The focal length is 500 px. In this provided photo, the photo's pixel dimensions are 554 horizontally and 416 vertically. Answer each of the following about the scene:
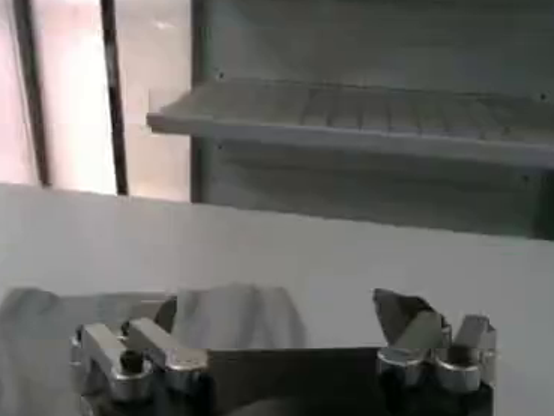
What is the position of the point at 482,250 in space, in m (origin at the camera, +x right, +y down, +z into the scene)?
(0.160, 0.033, 0.391)

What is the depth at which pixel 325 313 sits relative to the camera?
1.000ft

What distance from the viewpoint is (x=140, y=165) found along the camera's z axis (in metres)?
1.165

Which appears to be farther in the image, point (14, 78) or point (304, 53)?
point (14, 78)

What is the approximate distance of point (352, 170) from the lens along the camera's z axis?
1300mm

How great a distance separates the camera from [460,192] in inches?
49.89

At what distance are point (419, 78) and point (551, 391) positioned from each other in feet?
3.519

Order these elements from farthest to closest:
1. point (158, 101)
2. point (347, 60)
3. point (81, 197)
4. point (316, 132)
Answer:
1. point (347, 60)
2. point (158, 101)
3. point (316, 132)
4. point (81, 197)

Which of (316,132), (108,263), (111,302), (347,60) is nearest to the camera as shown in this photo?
(111,302)

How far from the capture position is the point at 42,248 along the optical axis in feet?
1.187

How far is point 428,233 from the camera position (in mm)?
414

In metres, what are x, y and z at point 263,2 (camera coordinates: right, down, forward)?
(-0.034, -0.508, 1.221)

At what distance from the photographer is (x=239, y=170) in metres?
1.363

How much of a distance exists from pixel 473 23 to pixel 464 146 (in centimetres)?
43.6

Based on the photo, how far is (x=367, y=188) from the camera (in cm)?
131.1

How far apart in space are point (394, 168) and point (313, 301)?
1011 millimetres

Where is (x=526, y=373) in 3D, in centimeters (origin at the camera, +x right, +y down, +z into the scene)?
(13.2, 8.7, 26.6)

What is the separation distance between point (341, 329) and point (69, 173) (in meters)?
1.696

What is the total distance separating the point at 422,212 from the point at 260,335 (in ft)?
3.599

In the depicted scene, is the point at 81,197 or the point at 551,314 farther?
the point at 81,197

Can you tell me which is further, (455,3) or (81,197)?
(455,3)

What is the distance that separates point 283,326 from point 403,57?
1.061 meters

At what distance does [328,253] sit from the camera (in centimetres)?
37.6
